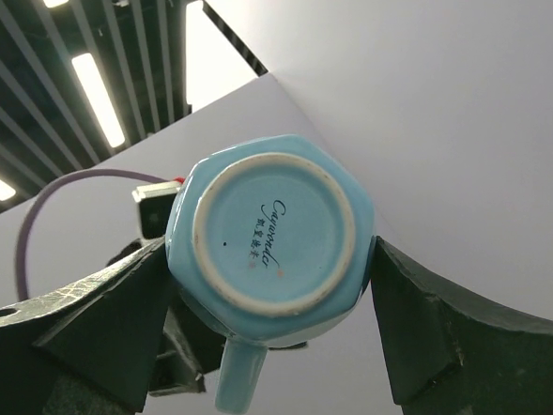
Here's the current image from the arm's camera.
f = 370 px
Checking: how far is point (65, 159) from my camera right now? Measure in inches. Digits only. 114.0
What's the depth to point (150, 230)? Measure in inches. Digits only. 12.5
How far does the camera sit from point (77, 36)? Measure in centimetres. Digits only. 219.0
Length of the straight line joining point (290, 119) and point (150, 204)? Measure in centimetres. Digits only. 62.7
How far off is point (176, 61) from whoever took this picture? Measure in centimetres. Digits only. 287.7
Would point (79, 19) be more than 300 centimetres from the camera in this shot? No
